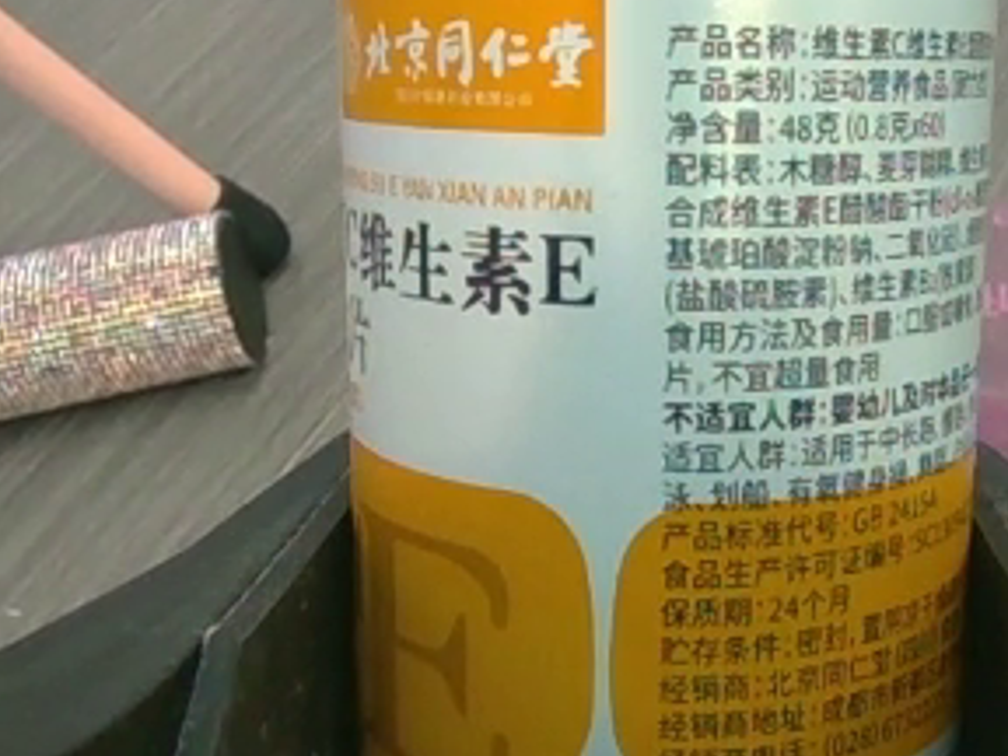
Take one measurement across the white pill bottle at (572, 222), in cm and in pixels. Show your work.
True span ≈ 4.4 cm
Opposite edges: (348, 222), (981, 222)
Span in pixels = 981 - 348 = 633 px
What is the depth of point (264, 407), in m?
0.370
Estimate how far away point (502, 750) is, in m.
0.103
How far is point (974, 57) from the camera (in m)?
0.106
